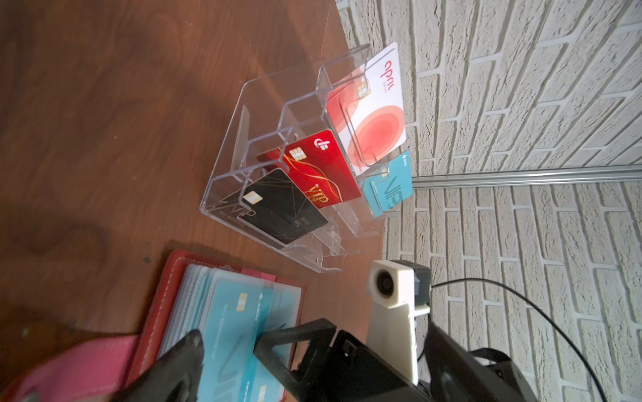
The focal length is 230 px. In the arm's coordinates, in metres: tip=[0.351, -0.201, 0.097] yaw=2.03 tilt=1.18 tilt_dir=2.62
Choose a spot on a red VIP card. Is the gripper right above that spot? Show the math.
Red VIP card: pixel (319, 172)
Where the gripper would land: (198, 313)
Offset right in the image ≈ 0.064 m
Offset up in the image ≈ 0.083 m
Image right, in the arm's axes = (cos(yaw), sin(yaw)) = (cos(2.03), sin(2.03)) = (-0.443, 0.896)
Image up, in the arm's axes = (-sin(yaw), cos(yaw)) = (-0.896, -0.443)
Move = offset right * image right + offset up * image up = 0.064 * (-0.443, 0.896) + 0.083 * (-0.896, -0.443) = (-0.103, 0.021) m
Target = tip + move = (0.351, -0.201) + (-0.103, 0.021) = (0.248, -0.180) m
Distance to move = sqrt((-0.103)^2 + 0.021^2) = 0.105 m
Lined up (within 0.02 m)? 0.105 >= 0.02, so no
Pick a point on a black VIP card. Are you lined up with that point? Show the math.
Black VIP card: pixel (284, 214)
Where the gripper would land: (198, 313)
Offset right in the image ≈ 0.058 m
Offset up in the image ≈ 0.054 m
Image right, in the arm's axes = (cos(yaw), sin(yaw)) = (cos(2.03), sin(2.03)) = (-0.443, 0.896)
Image up, in the arm's axes = (-sin(yaw), cos(yaw)) = (-0.896, -0.443)
Move = offset right * image right + offset up * image up = 0.058 * (-0.443, 0.896) + 0.054 * (-0.896, -0.443) = (-0.074, 0.028) m
Target = tip + move = (0.351, -0.201) + (-0.074, 0.028) = (0.277, -0.173) m
Distance to move = sqrt((-0.074)^2 + 0.028^2) = 0.079 m
Lined up (within 0.02 m)? 0.079 >= 0.02, so no
